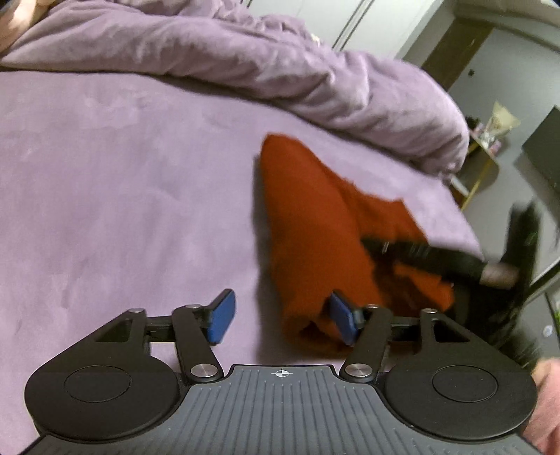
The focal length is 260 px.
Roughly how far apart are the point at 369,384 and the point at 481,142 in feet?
7.365

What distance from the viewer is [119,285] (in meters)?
0.175

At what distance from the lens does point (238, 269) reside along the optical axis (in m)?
0.236

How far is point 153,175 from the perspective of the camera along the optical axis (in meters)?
0.266

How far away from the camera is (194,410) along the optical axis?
46mm

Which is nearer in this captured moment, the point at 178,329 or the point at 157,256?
the point at 178,329

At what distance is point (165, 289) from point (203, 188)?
0.133m

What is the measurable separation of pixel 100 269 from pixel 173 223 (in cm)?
8.6

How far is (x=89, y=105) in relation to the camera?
0.947 feet

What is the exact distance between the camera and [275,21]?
0.696 meters

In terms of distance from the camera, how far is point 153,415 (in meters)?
0.042

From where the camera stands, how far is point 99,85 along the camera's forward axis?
330 mm

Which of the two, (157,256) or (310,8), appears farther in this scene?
(310,8)

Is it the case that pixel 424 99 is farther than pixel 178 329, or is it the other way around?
pixel 424 99

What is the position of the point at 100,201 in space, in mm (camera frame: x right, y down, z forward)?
(-178, -30, 213)

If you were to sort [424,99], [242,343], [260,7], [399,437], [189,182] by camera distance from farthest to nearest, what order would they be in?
[260,7] > [424,99] > [189,182] > [242,343] > [399,437]

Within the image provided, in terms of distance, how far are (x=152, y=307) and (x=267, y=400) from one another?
0.520ft

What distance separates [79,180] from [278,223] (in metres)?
0.217

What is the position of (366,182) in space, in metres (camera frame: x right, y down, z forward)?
(0.159, -0.091, 0.462)

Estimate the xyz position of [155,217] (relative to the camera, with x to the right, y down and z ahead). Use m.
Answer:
(-0.121, -0.014, 0.233)

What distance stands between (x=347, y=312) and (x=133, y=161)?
0.919 feet

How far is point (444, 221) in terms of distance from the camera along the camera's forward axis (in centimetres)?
52.6

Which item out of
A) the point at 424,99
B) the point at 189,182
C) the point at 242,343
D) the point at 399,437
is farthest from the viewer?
the point at 424,99
